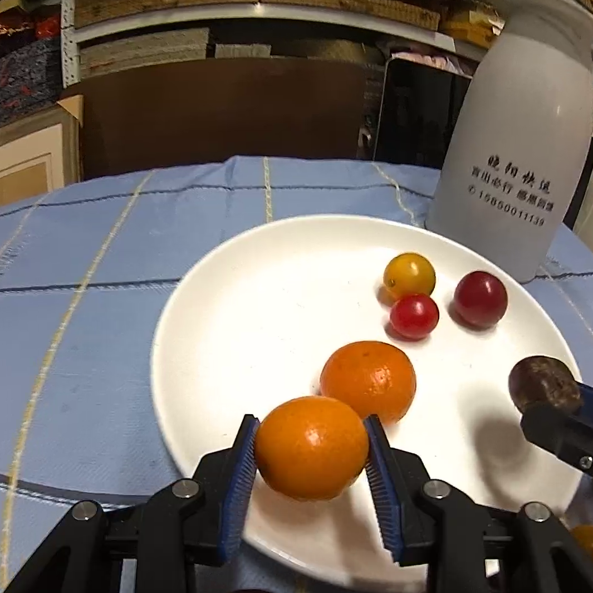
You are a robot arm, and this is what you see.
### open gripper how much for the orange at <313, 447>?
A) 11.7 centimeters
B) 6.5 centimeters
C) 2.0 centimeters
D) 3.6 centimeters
D) 3.6 centimeters

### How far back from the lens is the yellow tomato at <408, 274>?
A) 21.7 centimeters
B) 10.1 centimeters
A) 21.7 centimeters

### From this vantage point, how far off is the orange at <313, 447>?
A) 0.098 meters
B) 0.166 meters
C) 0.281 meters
A) 0.098 meters

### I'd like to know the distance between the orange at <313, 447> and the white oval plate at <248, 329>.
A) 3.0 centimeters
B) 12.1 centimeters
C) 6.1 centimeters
B) 12.1 centimeters

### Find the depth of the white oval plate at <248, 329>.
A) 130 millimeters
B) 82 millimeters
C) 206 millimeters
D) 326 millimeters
C) 206 millimeters

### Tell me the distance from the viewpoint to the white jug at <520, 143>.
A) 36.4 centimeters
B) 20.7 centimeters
B) 20.7 centimeters

